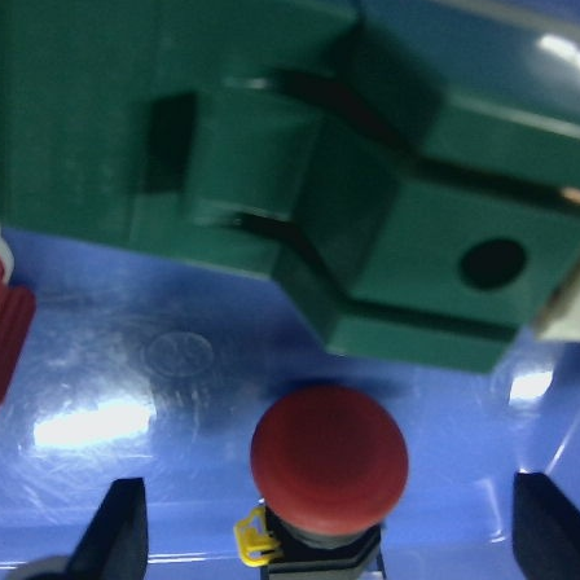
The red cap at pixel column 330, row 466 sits 14 centimetres from the camera.
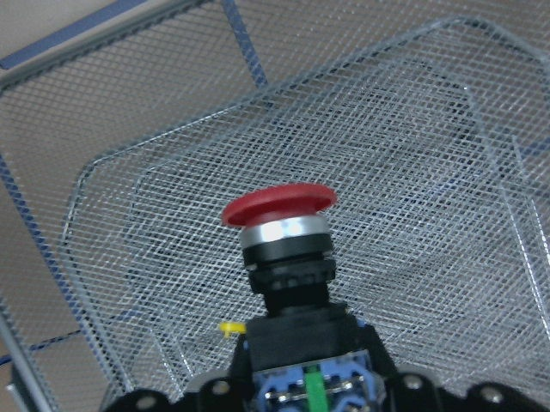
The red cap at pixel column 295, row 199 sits 13 centimetres from the camera.
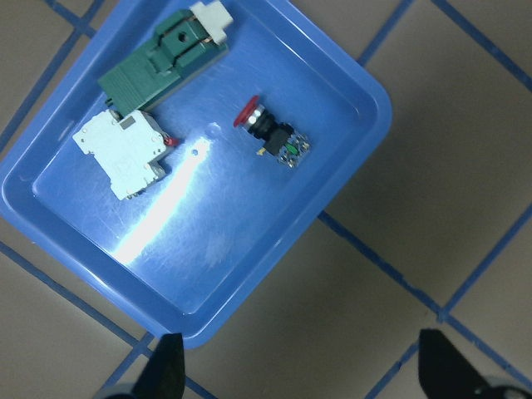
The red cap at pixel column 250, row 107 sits 36 centimetres from the camera.
